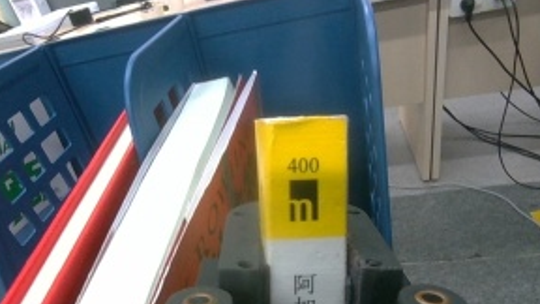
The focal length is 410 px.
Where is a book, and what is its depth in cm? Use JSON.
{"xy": [302, 143], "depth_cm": 7.4}
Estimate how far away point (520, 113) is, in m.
1.819
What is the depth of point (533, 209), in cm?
134.8
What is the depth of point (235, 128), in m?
0.157
